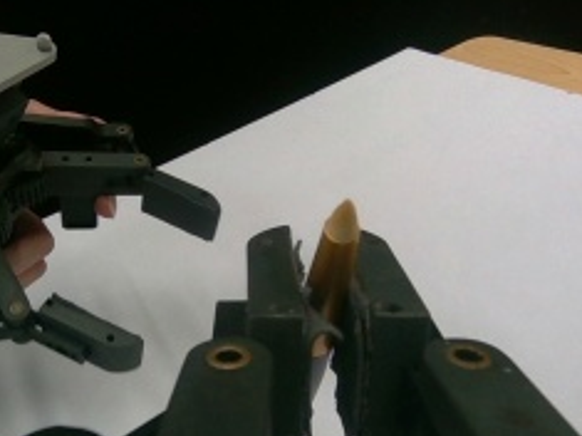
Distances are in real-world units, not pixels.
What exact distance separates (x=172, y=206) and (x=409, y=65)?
0.376 meters

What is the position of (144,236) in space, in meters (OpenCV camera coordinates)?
(-0.115, 0.015, 0.419)

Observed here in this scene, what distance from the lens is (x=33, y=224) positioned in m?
0.254

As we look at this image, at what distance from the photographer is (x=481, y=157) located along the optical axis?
399mm

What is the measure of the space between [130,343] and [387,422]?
0.133m

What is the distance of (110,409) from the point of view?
289 millimetres

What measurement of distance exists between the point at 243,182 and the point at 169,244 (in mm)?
86

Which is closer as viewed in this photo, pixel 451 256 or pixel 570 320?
pixel 570 320

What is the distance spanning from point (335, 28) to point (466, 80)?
0.786m

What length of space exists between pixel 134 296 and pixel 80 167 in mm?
151

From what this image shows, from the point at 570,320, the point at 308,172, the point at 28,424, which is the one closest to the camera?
the point at 570,320

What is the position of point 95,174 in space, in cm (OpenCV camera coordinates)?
(-8.8, -1.9, 24.0)

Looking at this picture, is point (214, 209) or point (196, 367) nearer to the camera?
point (196, 367)

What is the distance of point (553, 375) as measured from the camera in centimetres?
24.6

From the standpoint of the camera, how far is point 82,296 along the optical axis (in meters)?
0.378

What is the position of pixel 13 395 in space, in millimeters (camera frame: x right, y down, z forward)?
(-170, 108, 314)

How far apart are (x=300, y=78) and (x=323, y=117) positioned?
0.756 meters

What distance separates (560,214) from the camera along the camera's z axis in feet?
1.085

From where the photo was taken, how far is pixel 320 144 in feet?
1.543

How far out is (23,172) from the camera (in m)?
0.223

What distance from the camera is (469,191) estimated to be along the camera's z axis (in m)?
0.370

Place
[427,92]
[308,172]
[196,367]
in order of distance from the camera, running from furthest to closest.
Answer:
[427,92]
[308,172]
[196,367]

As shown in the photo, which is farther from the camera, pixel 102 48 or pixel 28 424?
pixel 102 48
